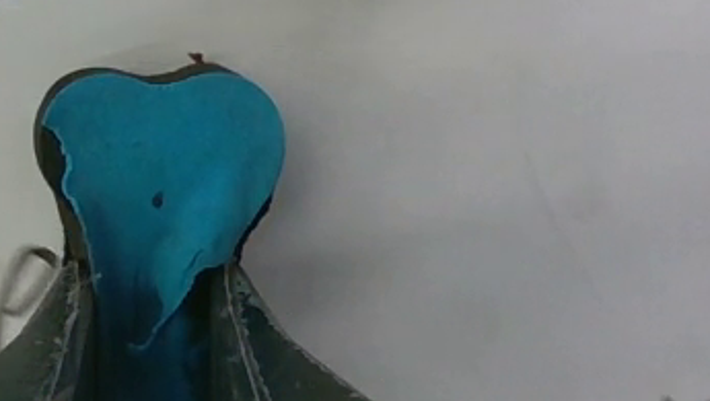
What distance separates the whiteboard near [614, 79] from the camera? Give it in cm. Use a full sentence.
The depth of the whiteboard near [614, 79] is 17.2 centimetres.
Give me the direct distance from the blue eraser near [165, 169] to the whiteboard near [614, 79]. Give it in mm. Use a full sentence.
The distance from the blue eraser near [165, 169] to the whiteboard near [614, 79] is 86 millimetres.
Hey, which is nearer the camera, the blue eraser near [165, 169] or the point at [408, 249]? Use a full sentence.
For the blue eraser near [165, 169] versus the point at [408, 249], closer to the camera is the blue eraser near [165, 169].
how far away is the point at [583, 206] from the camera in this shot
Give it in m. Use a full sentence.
Seen from the camera, the point at [583, 206] lies at a depth of 0.178 metres.
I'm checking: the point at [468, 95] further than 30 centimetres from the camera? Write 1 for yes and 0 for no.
0
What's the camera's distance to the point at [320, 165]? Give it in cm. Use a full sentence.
The distance from the camera to the point at [320, 165] is 16.1 centimetres.
